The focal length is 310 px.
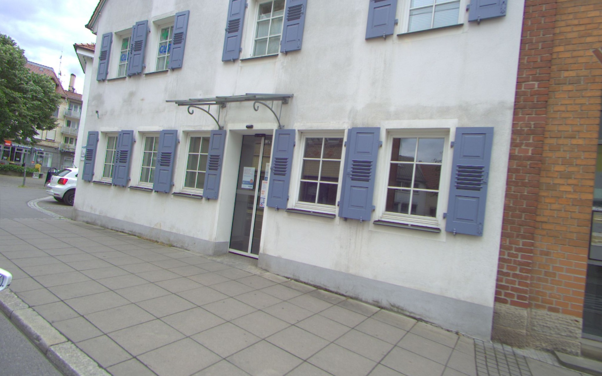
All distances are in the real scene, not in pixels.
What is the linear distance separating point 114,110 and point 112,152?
122 cm

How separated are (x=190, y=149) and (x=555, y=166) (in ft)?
21.2

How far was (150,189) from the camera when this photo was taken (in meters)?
7.47

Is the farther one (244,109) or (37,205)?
(37,205)

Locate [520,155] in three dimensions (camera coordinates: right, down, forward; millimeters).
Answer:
(2723, -489, 3869)

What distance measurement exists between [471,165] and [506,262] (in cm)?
124

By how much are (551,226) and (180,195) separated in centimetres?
630

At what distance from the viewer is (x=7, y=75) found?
28.8 metres

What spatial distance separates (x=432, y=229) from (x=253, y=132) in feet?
12.1

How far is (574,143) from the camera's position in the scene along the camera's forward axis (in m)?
3.72

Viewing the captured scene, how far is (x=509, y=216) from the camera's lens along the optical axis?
386cm

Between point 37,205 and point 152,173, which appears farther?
point 37,205

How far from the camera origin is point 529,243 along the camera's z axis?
12.3 ft

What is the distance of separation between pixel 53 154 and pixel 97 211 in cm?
5055

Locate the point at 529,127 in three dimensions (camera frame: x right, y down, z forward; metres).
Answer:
(2.83, -0.82, 3.85)

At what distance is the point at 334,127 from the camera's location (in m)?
5.02

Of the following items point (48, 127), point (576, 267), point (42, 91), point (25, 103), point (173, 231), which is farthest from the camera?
point (48, 127)

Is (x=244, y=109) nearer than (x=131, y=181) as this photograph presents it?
Yes

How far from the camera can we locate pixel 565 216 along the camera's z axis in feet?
12.3

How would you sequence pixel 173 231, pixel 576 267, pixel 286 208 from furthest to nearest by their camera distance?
pixel 173 231 → pixel 286 208 → pixel 576 267

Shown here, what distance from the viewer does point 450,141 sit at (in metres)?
4.29

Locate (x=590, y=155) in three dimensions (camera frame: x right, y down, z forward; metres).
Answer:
(3.40, -0.46, 3.65)

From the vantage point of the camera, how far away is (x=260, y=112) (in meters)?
5.66
